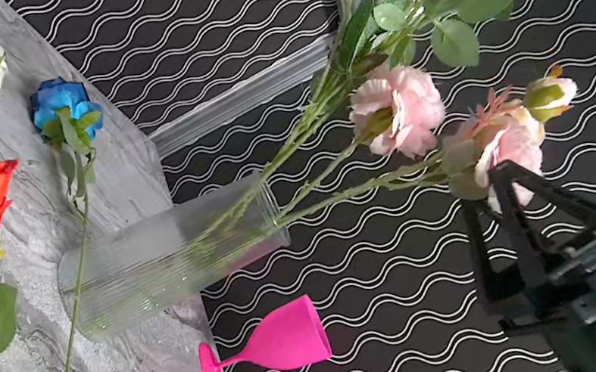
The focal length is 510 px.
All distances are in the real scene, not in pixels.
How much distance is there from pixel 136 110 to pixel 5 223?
51.8 centimetres

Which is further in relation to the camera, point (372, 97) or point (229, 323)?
point (229, 323)

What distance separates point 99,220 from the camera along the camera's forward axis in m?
0.55

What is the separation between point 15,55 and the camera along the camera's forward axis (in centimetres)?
51.4

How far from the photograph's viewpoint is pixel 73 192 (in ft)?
1.71

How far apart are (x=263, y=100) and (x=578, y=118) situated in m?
0.47

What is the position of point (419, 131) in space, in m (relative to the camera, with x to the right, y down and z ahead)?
(0.094, -0.041, 0.458)

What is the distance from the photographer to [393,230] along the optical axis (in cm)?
83.0

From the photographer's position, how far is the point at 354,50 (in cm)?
44.8

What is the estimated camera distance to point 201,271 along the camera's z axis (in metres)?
0.44

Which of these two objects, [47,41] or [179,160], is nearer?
[47,41]

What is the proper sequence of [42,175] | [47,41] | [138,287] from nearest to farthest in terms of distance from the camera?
[138,287] → [42,175] → [47,41]

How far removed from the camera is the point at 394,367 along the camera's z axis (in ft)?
2.51

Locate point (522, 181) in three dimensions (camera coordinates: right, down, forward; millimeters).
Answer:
(140, -1, 378)

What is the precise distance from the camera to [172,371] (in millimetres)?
581

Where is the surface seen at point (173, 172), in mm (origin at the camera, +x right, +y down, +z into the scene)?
(-247, -25, 962)

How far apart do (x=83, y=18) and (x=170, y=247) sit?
40.1 centimetres

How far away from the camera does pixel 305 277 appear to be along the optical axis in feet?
2.74

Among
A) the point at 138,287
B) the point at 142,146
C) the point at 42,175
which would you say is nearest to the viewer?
the point at 138,287

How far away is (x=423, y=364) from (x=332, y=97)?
0.45 m

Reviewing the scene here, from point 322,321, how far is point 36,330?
513 millimetres

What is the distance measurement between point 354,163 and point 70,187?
0.49m

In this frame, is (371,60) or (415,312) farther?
(415,312)
